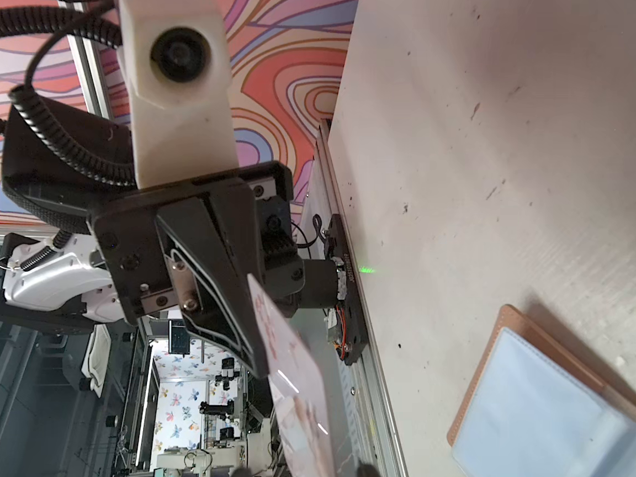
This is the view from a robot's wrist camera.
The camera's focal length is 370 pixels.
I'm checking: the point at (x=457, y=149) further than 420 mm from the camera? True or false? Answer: false
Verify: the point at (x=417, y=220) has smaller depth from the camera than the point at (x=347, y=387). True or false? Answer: true
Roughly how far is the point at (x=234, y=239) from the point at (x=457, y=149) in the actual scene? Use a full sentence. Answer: As the crow flies, the point at (x=234, y=239) to the point at (x=457, y=149) is 188 mm.
